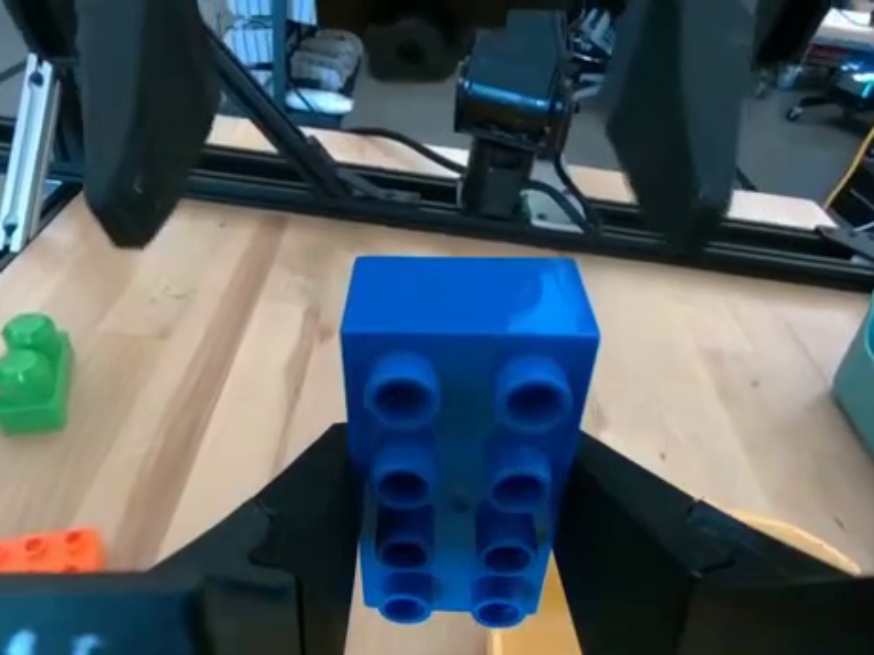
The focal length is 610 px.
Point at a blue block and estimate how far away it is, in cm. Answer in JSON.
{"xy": [470, 331], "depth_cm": 7.9}
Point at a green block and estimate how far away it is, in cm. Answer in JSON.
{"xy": [31, 370], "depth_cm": 30.9}
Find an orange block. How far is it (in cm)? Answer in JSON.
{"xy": [65, 550], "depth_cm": 25.5}
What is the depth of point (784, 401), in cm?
40.8
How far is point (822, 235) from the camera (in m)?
0.553
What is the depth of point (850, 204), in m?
2.508
